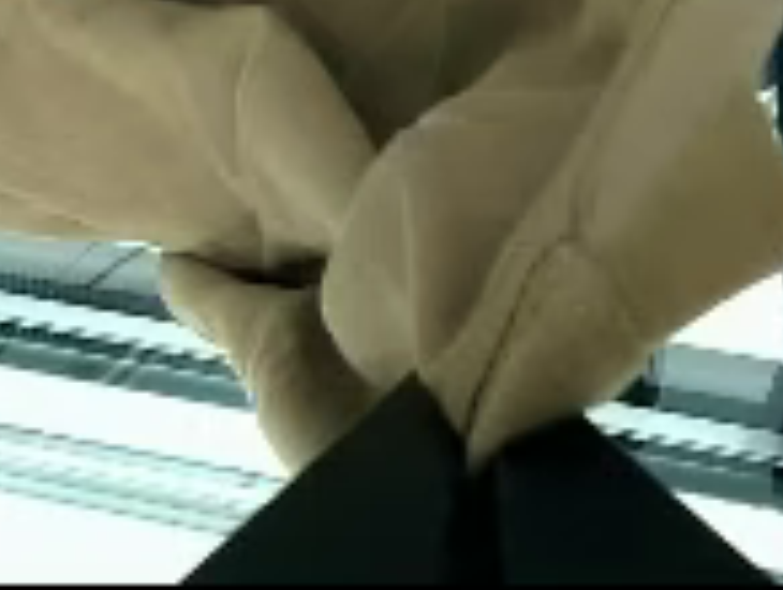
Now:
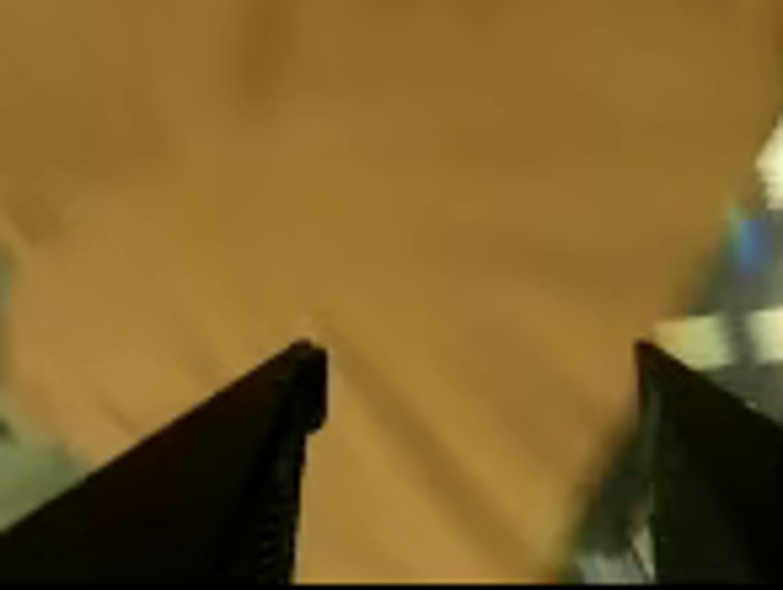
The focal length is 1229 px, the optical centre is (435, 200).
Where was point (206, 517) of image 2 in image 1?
on the gripper
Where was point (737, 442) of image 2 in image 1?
on the gripper
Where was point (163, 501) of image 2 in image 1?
on the gripper
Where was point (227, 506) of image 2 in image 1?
on the gripper
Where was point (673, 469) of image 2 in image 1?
on the gripper
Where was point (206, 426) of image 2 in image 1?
on the gripper
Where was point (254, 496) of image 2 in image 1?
on the gripper
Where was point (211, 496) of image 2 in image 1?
on the gripper
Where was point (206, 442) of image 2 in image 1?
on the gripper
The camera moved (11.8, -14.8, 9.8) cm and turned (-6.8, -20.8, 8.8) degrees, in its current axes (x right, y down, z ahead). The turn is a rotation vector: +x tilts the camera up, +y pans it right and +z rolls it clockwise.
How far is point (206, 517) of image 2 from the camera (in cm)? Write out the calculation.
In image 1: it moves with the camera, so can't triangulate
Depth ≈ 11.7 cm
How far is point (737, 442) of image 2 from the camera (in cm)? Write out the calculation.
In image 1: it moves with the camera, so can't triangulate
Depth ≈ 13.1 cm
